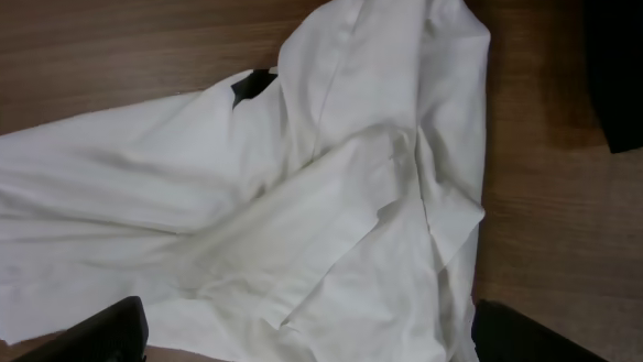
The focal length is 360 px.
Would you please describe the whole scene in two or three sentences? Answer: A white piece of fabric lies in loose, wrinkled folds on a brown wooden-looking surface, seen from above. Dark gripper fingers reach in at the lower left and lower right corners. A black object is partly visible at the upper right edge, and a small dark patch shows near the top of the fabric.
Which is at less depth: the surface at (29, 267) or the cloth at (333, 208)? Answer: the cloth at (333, 208)
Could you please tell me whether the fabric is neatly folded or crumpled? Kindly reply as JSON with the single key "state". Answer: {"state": "crumpled"}
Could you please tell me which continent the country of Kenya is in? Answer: Kenya is in Africa.
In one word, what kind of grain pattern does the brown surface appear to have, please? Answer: Wood
